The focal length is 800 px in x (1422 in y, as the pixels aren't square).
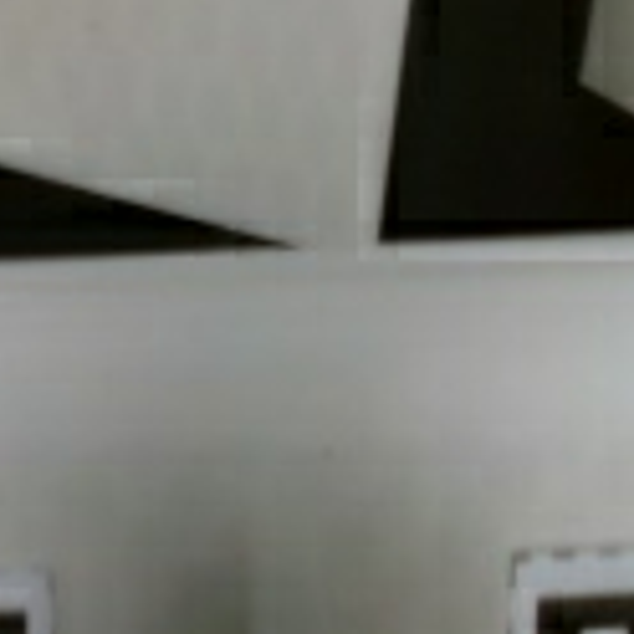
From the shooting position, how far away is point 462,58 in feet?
0.458

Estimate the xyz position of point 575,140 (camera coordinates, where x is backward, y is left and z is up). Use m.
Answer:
(-0.143, -0.044, 0.017)

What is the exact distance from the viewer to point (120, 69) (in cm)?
10.5

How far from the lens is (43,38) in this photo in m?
0.104

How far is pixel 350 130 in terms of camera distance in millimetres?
109

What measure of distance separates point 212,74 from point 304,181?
0.015 meters

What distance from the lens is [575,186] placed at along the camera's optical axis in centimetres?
14.4

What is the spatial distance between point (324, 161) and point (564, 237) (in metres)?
0.056

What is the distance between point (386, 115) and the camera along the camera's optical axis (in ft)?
0.357

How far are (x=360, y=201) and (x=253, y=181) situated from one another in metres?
0.015

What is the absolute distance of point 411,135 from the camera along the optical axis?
141 millimetres

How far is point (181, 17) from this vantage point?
0.345 feet

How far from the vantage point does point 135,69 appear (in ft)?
0.346

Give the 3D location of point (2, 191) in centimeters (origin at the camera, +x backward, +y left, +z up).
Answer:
(-13.6, 5.4, 1.2)

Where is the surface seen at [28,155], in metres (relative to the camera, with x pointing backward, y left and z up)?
(-0.106, 0.039, 0.012)

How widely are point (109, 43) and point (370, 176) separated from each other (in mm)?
36

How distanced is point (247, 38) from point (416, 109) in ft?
0.140
